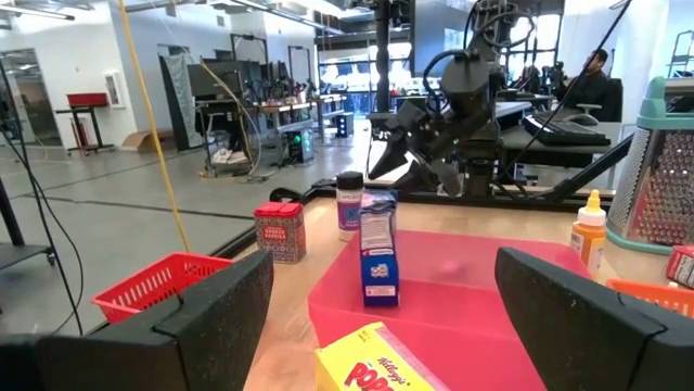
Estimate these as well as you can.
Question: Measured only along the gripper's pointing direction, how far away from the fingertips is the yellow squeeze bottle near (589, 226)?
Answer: 27.8 cm

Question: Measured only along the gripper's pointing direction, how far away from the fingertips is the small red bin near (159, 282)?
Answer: 25.3 cm

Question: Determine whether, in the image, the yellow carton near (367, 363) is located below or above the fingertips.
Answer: below

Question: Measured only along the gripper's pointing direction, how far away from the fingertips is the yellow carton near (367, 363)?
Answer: 3.0 cm

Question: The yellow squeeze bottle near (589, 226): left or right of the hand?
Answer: right

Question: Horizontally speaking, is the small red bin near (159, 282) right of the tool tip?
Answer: no

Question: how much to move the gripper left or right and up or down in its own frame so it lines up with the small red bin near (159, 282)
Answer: left: 23.3 cm and down: 17.6 cm

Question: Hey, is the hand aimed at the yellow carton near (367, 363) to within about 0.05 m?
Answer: no

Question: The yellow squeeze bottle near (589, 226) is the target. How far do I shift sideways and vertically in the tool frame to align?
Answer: right: 27.1 cm and down: 11.5 cm

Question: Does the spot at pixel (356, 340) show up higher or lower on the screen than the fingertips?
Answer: lower

